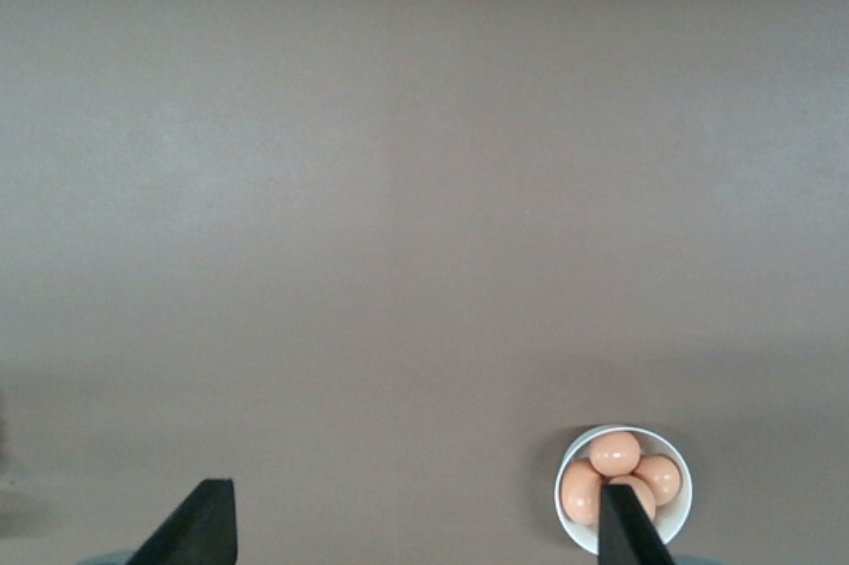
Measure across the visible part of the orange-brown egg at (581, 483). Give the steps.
Actual size ~ 5.2 cm
Edges: (576, 522), (585, 460)
Apparent size = sqrt((585 - 576)**2 + (522 - 460)**2) = 63 px
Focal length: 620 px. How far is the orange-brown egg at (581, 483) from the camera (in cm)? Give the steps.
Depth = focal length * actual size / apparent size = 620 * 5.2 / 63 = 51.2 cm
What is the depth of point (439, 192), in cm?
55.3
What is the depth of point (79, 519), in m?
0.58
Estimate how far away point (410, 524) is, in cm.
57.5
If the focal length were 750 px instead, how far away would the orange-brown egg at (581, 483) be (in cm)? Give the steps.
Depth = focal length * actual size / apparent size = 750 * 5.2 / 63 = 61.9 cm
